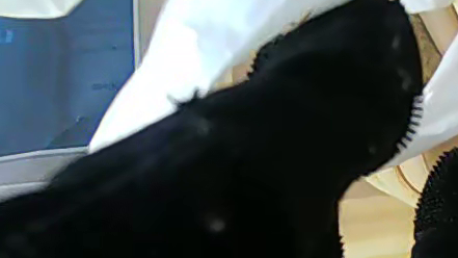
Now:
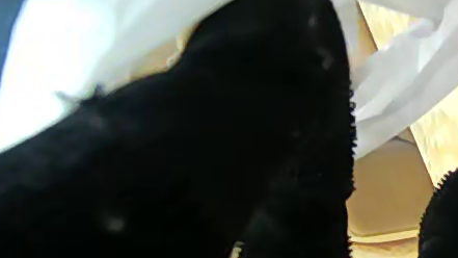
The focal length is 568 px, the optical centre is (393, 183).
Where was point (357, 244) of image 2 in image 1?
hidden
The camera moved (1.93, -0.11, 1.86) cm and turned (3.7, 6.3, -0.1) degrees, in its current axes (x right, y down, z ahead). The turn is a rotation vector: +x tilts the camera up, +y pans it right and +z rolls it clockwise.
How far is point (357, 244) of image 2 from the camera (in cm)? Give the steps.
Match in image 1: hidden, so can't triangulate
Depth by eye ≈ 46.6 cm
